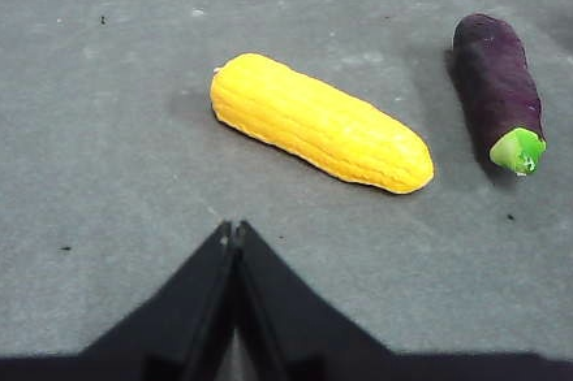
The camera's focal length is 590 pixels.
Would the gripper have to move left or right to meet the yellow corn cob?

My answer: right.

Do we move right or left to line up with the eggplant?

My answer: right.

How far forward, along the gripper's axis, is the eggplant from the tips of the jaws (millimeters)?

Estimated 222 millimetres.

